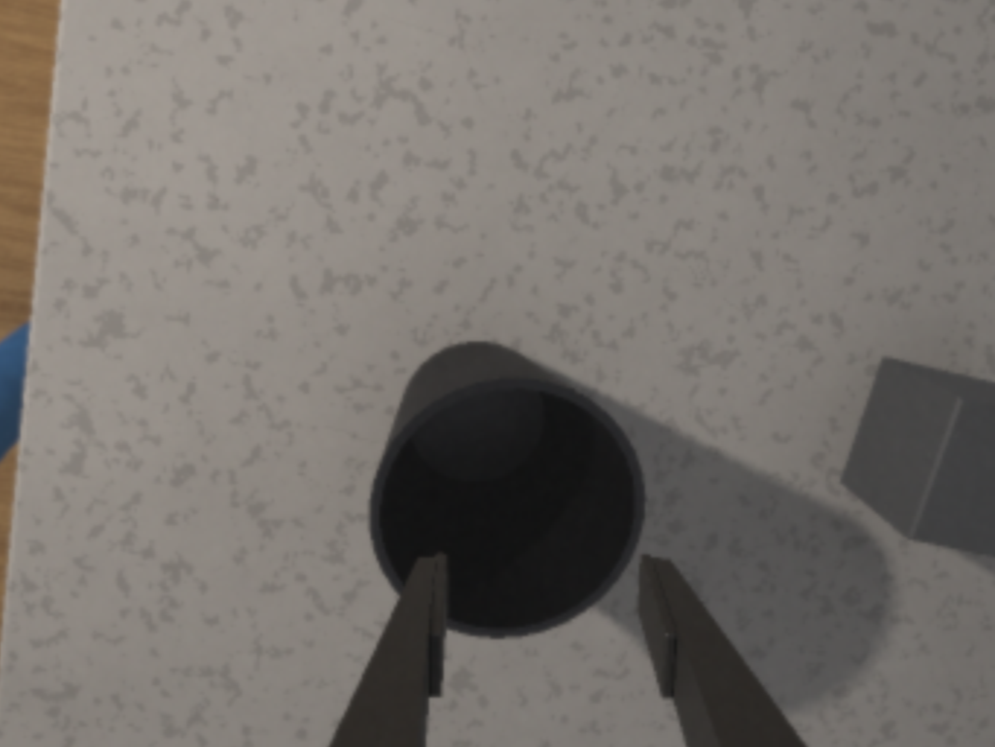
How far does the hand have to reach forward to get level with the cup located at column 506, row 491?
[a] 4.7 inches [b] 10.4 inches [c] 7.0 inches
c
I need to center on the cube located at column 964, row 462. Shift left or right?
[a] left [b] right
b
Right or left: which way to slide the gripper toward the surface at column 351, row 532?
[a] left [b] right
a
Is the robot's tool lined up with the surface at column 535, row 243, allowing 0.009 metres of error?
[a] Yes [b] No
b
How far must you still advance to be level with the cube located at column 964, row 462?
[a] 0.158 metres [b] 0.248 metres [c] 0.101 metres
a
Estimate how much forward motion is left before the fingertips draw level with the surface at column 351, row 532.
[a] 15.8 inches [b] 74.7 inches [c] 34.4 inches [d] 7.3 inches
d
